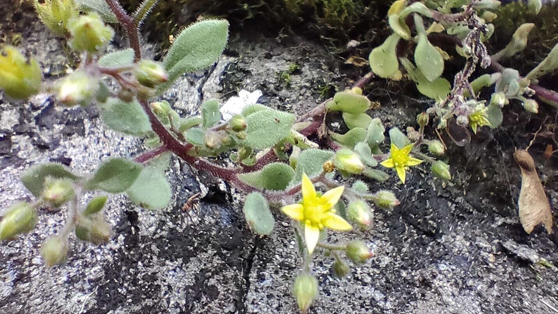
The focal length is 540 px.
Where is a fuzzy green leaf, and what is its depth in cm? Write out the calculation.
Pixel: (196, 48)
Endpoints: (165, 85), (227, 22)
Apparent span = sqrt((227 - 165)^2 + (85 - 22)^2) = 88 px
Real span ≈ 1.4 cm
Distance from the camera = focal length * real span / apparent span = 540 * 1.4 / 88 = 8.6 cm
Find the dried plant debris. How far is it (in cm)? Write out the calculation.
Pixel: (532, 196)
Endpoints: (522, 150), (549, 233)
Apparent span = sqrt((549 - 522)^2 + (233 - 150)^2) = 87 px
Real span ≈ 1.8 cm
Distance from the camera = focal length * real span / apparent span = 540 * 1.8 / 87 = 11.2 cm
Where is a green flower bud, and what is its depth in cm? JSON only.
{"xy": [56, 12], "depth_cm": 8.6}
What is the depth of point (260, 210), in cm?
8.4
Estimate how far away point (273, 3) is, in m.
0.123
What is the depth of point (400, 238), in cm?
10.7
